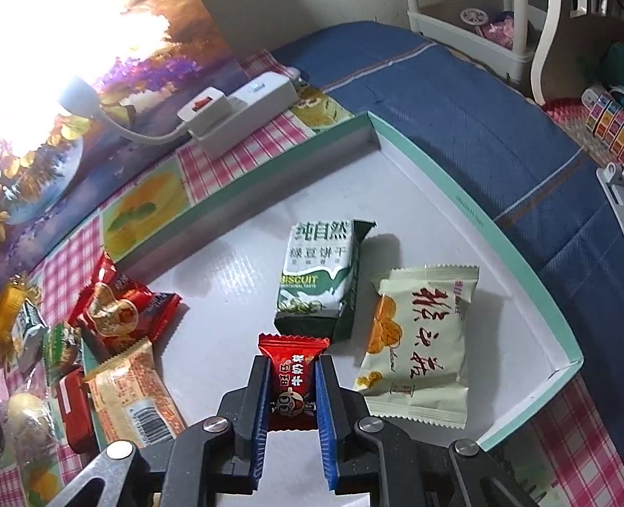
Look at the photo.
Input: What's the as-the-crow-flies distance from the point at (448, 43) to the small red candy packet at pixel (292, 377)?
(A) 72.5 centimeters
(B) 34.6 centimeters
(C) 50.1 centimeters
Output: C
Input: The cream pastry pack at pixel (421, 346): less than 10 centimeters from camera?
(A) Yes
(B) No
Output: B
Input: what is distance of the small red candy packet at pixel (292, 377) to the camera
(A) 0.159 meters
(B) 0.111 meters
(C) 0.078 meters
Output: B
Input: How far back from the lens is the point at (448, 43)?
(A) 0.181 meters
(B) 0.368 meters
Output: B
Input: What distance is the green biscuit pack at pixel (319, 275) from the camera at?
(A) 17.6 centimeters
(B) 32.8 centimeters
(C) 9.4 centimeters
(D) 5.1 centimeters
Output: A
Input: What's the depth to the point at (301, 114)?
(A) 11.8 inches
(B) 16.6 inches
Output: A
